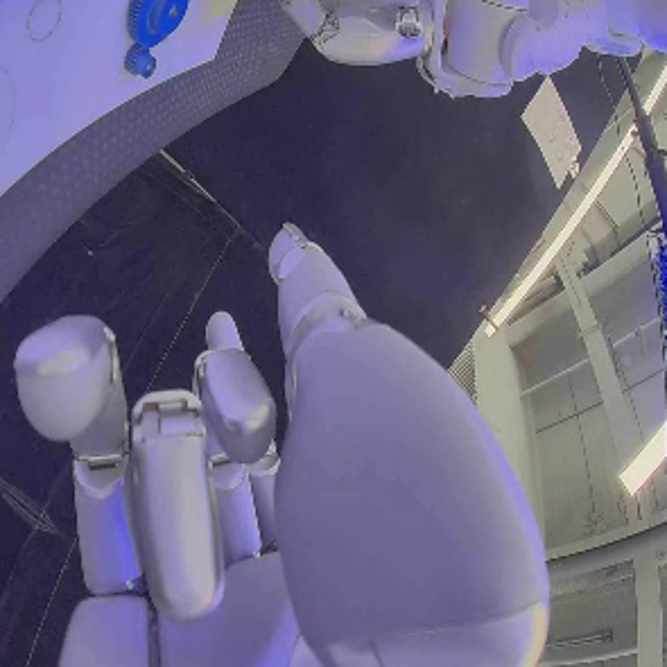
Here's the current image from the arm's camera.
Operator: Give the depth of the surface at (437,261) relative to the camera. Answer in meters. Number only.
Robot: 1.15
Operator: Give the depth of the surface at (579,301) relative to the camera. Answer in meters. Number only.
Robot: 2.15
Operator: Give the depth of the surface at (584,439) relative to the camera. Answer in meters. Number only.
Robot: 2.15
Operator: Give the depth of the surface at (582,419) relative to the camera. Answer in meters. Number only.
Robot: 2.24
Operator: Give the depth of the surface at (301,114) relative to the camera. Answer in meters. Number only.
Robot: 0.91
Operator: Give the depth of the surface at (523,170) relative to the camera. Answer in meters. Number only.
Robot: 1.02
